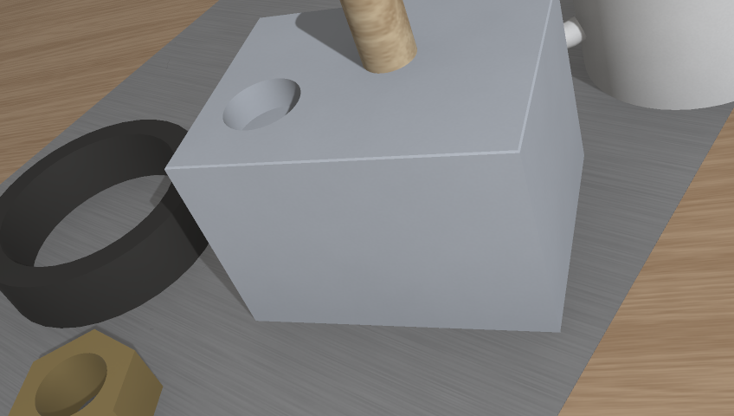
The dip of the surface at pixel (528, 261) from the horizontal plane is 90 deg.
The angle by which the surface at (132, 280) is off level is 90 deg.
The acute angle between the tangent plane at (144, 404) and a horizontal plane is 90 deg.
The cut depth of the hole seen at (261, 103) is 11 mm.
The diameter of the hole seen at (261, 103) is 25 mm.
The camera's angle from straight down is 50 deg.
